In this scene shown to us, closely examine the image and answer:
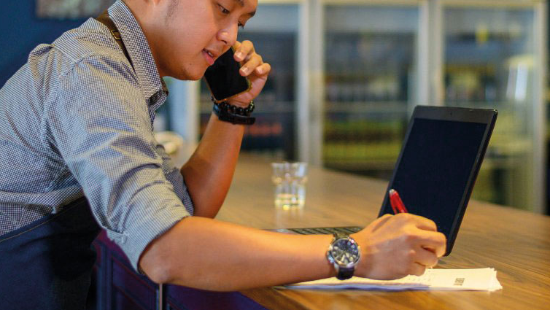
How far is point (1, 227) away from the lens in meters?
1.34

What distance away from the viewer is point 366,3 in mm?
5300

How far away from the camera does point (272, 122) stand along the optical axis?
555 cm

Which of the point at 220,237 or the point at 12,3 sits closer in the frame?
the point at 220,237

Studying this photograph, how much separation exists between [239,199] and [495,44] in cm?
380

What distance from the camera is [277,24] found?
5427 millimetres

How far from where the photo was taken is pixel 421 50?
5.48 m

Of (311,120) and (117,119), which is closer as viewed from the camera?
(117,119)

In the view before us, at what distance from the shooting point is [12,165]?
1.34 m

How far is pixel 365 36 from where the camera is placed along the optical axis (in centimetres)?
563

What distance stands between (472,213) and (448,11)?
3853 mm

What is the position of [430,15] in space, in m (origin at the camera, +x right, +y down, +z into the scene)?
(1.03, -0.93, 5.41)

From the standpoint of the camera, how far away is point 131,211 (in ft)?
3.81

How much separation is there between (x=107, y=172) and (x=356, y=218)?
93 cm

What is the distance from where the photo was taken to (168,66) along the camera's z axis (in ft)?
5.14

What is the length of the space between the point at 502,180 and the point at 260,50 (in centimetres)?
198

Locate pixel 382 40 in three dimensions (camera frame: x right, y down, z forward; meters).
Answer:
(0.74, -0.79, 5.67)

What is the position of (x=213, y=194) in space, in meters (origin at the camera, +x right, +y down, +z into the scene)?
(-0.14, 0.09, 1.87)

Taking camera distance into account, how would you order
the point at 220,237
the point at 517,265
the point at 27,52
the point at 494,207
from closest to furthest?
1. the point at 220,237
2. the point at 517,265
3. the point at 494,207
4. the point at 27,52

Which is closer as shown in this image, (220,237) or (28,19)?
(220,237)

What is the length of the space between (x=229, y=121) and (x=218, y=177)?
0.49ft

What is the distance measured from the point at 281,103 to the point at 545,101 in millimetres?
1799

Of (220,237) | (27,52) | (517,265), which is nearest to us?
(220,237)
